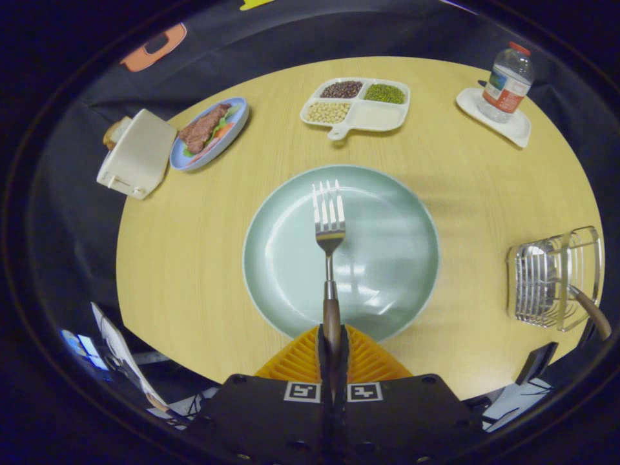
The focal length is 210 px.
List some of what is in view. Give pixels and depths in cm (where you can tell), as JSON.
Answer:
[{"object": "plate", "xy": [400, 258], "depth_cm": 19.6}, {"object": "table", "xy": [193, 258], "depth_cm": 28.6}, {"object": "fork", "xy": [330, 258]}, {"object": "bottle", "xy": [508, 81]}]

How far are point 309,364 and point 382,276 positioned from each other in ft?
0.45

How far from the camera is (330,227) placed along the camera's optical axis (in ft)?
0.60

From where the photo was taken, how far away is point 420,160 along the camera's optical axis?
22.1 cm

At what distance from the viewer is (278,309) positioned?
211mm

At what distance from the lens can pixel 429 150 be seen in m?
0.22

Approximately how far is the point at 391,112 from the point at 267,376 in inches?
13.93

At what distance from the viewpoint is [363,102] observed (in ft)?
0.83

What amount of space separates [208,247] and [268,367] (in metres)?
0.24

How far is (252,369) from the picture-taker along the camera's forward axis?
8.45 inches

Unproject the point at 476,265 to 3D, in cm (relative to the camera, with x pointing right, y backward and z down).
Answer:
(18.0, -17.2, 4.2)

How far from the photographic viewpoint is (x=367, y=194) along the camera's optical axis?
0.22 meters

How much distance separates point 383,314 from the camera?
18.5cm

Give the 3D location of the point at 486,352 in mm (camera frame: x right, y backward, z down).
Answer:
(200, -133, 165)

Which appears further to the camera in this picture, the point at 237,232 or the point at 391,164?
the point at 237,232

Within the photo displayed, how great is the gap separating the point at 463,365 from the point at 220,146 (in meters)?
0.50
